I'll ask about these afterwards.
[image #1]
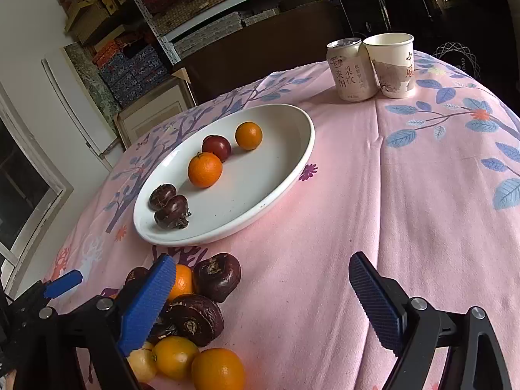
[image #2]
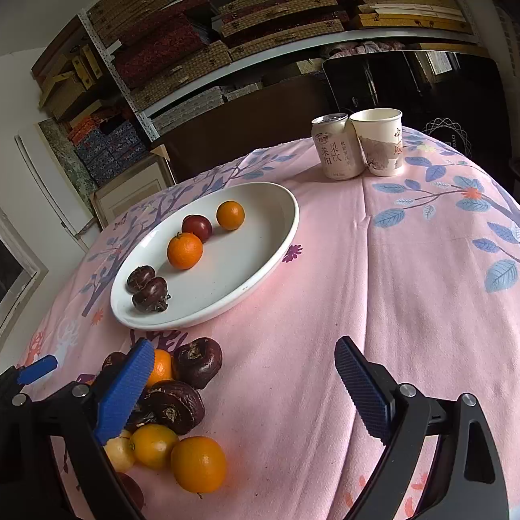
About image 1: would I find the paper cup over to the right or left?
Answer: right
